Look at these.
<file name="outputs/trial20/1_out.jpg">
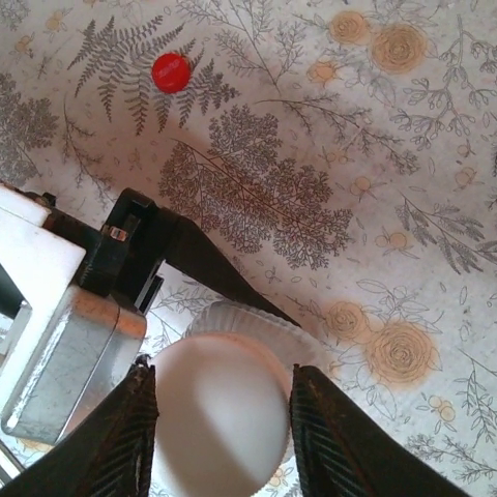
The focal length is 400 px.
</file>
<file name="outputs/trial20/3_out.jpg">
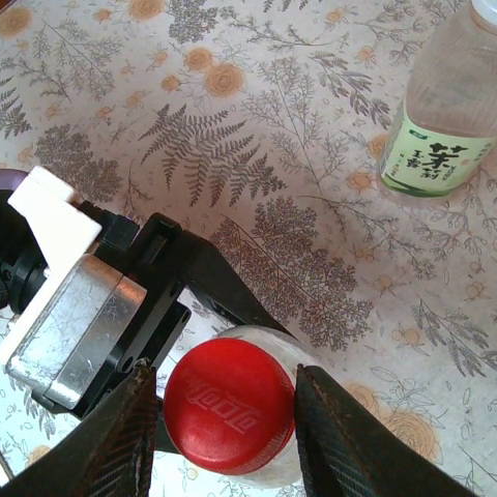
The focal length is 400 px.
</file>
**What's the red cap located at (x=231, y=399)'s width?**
~30 mm

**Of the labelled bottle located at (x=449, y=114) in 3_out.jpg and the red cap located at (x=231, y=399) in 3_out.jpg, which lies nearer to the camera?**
the red cap

